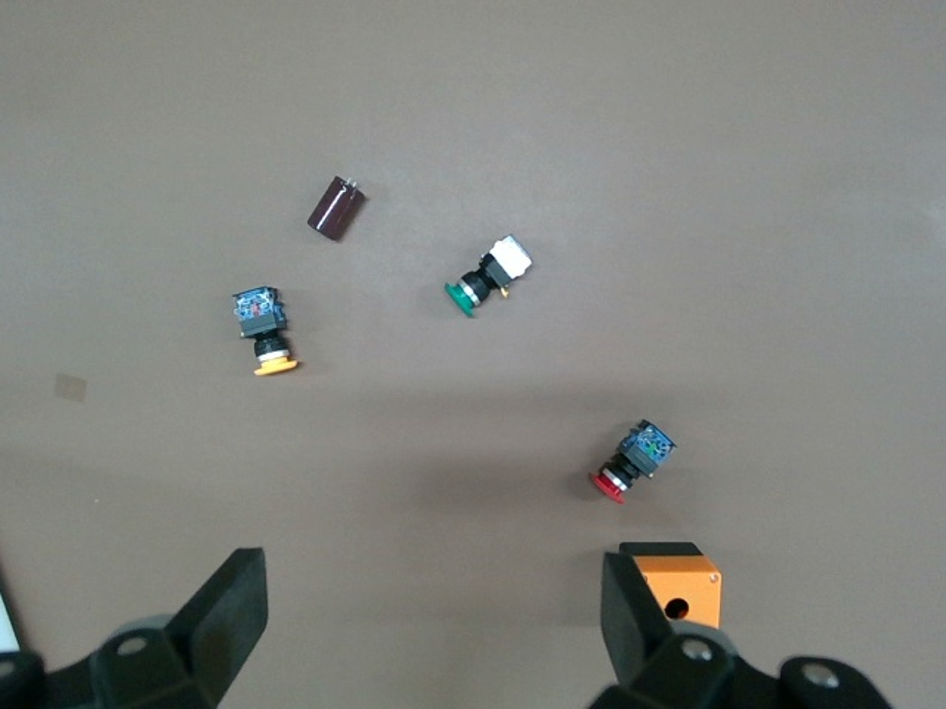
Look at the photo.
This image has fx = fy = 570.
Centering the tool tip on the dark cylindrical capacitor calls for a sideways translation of 4.1 inches to the left.
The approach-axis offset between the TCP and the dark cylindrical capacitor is 14.5 inches.
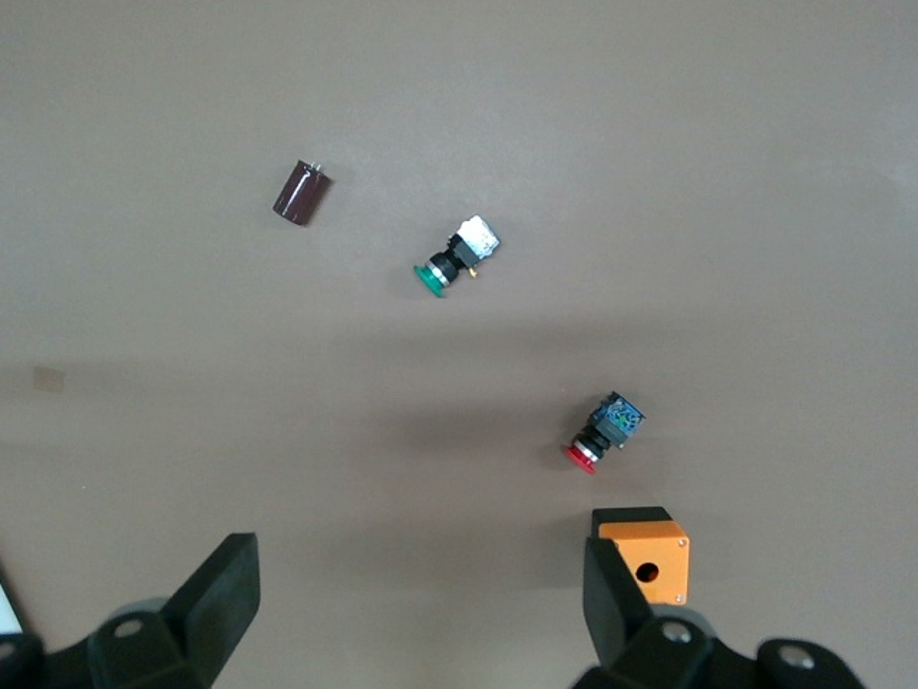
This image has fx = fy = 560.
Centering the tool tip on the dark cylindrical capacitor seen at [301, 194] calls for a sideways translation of 5.1 inches to the left.
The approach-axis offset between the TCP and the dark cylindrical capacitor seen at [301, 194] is 13.8 inches.
